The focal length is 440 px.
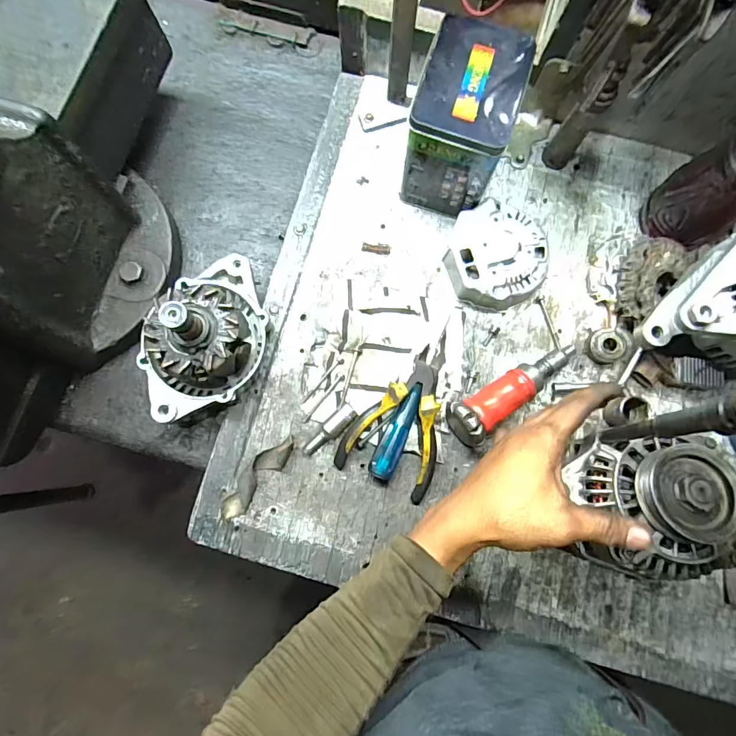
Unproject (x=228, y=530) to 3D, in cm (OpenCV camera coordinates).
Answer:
(-14.4, 16.8, 44.6)

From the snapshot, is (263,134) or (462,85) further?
(263,134)

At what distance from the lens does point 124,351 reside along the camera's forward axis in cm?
50.3

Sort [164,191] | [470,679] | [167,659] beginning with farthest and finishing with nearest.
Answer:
1. [167,659]
2. [164,191]
3. [470,679]

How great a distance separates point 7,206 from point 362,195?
33.4 cm

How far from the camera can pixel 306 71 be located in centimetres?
59.4

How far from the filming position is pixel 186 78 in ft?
1.918

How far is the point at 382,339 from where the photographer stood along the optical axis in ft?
1.537

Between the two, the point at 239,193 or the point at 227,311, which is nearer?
the point at 227,311

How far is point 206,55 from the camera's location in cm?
59.4

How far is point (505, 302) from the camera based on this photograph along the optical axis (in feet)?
1.559

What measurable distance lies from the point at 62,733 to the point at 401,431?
147.0cm

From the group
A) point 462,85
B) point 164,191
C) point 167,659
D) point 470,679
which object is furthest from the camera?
point 167,659

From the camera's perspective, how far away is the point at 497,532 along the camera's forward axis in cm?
30.2

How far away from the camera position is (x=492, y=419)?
0.427 metres

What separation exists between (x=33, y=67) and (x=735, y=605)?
844 millimetres

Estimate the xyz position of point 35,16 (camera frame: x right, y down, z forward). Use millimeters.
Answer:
(-308, -325, 410)

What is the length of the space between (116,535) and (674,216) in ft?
5.030

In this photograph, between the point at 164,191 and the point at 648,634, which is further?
the point at 164,191

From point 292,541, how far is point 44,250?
1.163 ft

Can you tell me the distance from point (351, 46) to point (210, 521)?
563 mm

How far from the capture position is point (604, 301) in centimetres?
49.0

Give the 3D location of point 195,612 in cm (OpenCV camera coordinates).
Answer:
(-48.8, 69.3, 122.0)
